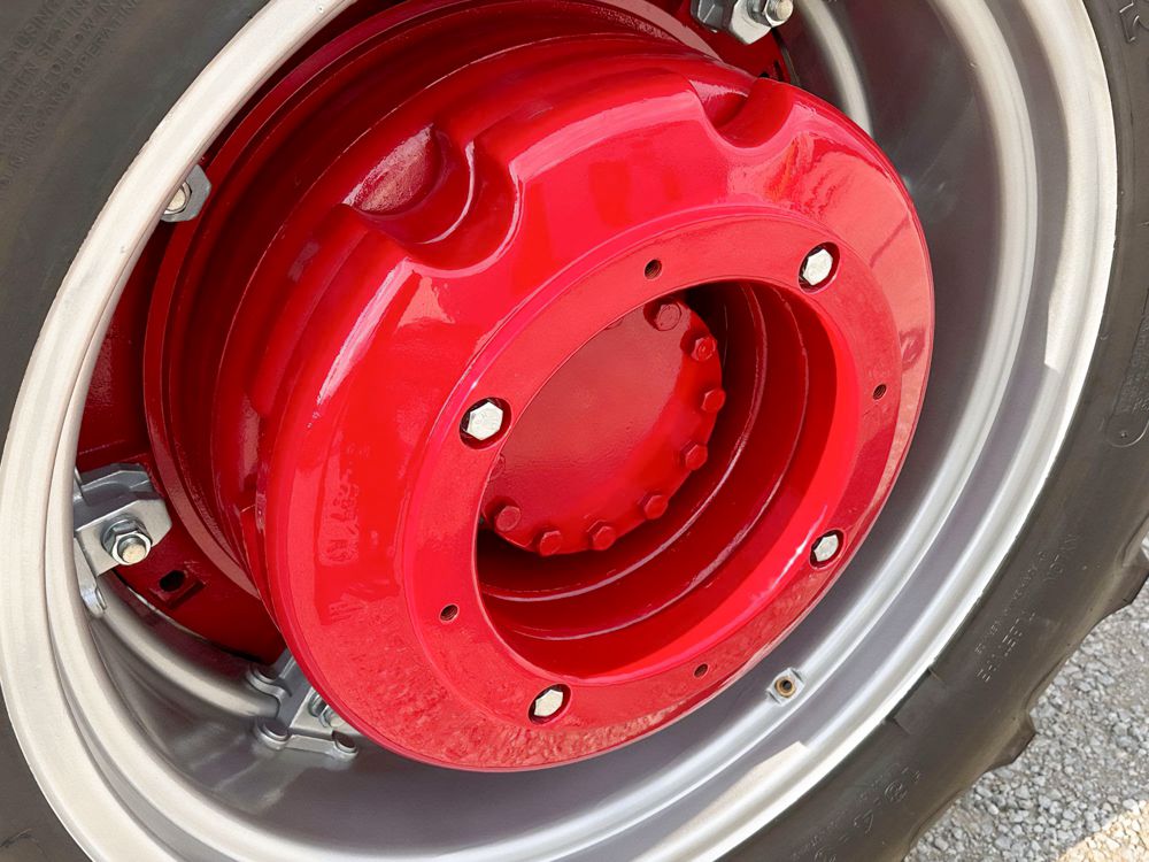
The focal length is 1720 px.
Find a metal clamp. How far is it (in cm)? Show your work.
Location: (114, 523)
Endpoints: (89, 607), (133, 464)
Apparent span = sqrt((133 - 89)**2 + (607 - 464)**2) = 150 px
Real span ~ 10.9 cm
Distance = focal length * real span / apparent span = 1720 * 10.9 / 150 = 125.0 cm
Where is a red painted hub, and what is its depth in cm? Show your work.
Location: (609, 435)
Endpoints: (515, 543), (706, 324)
Apparent span = sqrt((706 - 515)**2 + (543 - 324)**2) = 291 px
Real span ~ 22.6 cm
Distance = focal length * real span / apparent span = 1720 * 22.6 / 291 = 133.6 cm
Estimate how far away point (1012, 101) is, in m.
1.36
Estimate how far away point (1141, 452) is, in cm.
154.2
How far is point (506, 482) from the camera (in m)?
1.33
